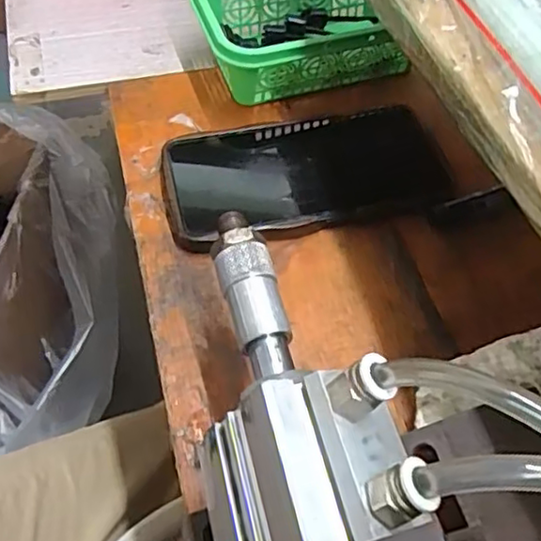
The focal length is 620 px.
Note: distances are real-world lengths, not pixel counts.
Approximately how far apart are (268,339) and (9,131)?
611 millimetres

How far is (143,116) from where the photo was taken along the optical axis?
0.40 metres

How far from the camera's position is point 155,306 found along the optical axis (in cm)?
32.7

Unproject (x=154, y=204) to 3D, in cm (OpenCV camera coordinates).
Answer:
(-6.8, -4.0, 35.9)

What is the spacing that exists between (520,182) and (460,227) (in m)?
0.15

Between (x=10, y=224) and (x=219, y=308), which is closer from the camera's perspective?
(x=219, y=308)

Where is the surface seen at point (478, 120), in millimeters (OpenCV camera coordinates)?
(77, -56, 227)

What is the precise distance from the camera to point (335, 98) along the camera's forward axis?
1.348 feet

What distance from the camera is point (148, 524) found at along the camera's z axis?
447 mm

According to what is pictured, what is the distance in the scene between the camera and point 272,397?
21.0 cm

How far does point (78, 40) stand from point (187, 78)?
9.2 cm

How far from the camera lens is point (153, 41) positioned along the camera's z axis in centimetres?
43.6

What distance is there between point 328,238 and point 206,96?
0.13 meters

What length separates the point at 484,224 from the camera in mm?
361

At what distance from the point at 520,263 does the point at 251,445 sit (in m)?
0.21

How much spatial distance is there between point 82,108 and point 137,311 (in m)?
0.75

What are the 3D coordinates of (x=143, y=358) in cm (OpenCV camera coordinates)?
(-15.3, 10.0, 76.5)

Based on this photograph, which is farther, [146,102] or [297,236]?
[146,102]

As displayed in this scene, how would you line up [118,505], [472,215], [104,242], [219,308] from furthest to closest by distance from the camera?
[104,242] > [118,505] > [472,215] > [219,308]

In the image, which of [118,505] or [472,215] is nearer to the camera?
[472,215]

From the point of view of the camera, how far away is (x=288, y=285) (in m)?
0.34

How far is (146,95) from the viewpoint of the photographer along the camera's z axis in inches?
15.97

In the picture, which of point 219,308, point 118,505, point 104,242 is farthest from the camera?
point 104,242
